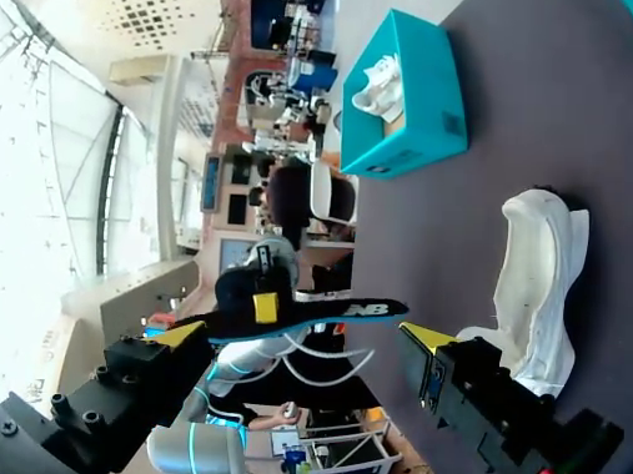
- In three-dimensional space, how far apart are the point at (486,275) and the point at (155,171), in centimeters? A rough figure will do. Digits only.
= 752
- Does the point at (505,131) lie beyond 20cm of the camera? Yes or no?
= Yes.
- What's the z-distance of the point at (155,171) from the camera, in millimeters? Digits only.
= 5998
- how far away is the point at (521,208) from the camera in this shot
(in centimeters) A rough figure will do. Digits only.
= 19
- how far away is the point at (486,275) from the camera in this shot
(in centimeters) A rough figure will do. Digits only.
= 36
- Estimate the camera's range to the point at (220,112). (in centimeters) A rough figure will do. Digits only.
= 583
